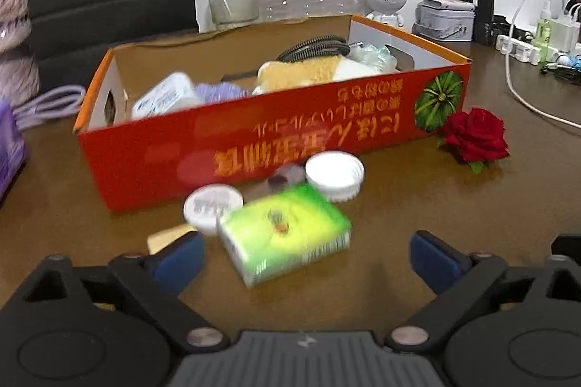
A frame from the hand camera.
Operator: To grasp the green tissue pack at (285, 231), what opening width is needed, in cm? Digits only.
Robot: 6.6
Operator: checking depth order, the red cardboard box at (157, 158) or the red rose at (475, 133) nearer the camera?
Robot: red cardboard box
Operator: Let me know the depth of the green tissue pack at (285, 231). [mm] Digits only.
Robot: 188
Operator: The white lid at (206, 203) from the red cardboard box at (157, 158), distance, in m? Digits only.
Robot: 0.044
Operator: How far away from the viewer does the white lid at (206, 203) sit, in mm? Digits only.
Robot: 223
